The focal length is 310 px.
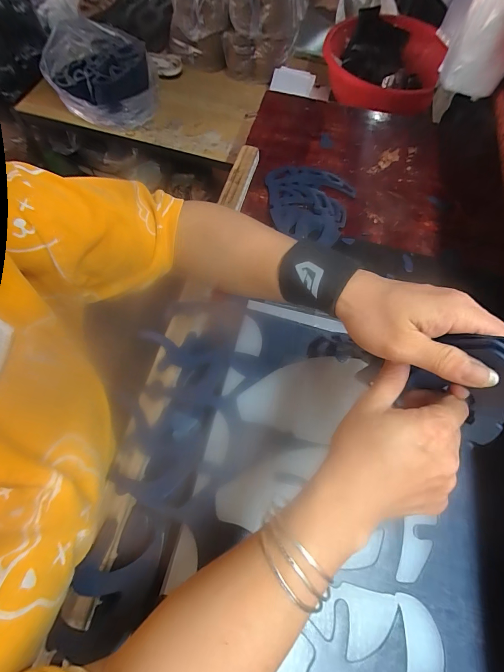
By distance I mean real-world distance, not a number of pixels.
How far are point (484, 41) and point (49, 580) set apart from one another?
2.639 ft

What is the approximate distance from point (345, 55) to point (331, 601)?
4.369 ft

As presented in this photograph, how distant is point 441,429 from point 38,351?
11.36 inches

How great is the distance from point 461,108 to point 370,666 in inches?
37.94

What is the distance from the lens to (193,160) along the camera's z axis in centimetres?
93.2

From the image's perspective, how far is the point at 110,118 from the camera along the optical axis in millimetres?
894

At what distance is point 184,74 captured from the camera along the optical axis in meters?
1.060

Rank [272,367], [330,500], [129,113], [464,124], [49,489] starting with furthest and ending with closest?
[129,113] → [464,124] → [272,367] → [49,489] → [330,500]

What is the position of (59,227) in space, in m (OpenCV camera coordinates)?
(-0.138, -0.077, 0.221)

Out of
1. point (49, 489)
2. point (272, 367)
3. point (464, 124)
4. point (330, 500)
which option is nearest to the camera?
point (330, 500)

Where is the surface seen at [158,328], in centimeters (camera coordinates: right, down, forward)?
(-12.7, -1.0, 42.1)

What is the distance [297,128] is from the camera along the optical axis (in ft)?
2.081

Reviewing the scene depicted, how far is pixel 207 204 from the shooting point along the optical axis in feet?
0.951

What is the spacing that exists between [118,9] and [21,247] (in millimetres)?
1342

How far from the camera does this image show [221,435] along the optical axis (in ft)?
1.133

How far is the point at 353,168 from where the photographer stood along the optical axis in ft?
1.976

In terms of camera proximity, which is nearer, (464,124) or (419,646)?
(419,646)

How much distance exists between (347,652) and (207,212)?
0.420 metres

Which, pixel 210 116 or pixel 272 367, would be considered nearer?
pixel 272 367

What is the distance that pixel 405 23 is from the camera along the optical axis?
960 mm

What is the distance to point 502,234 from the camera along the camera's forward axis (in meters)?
0.505

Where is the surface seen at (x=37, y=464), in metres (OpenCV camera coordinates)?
(-0.150, 0.090, 0.215)
